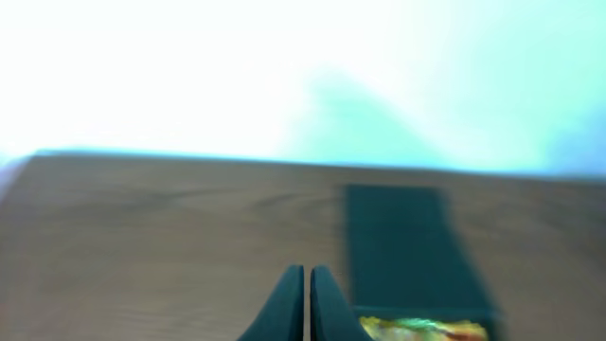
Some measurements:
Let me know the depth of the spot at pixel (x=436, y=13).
~455 mm
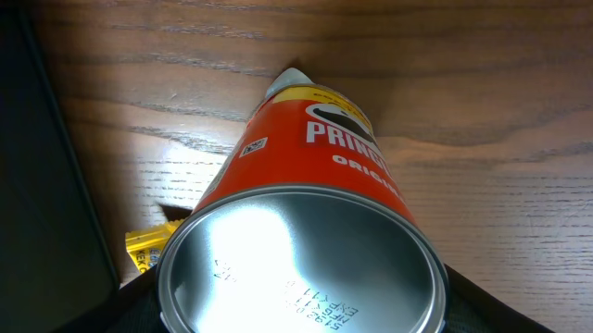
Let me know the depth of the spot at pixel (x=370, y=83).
~146 mm
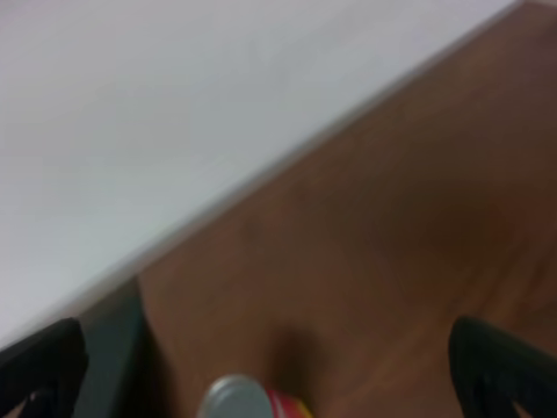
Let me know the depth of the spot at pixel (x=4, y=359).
~67 mm
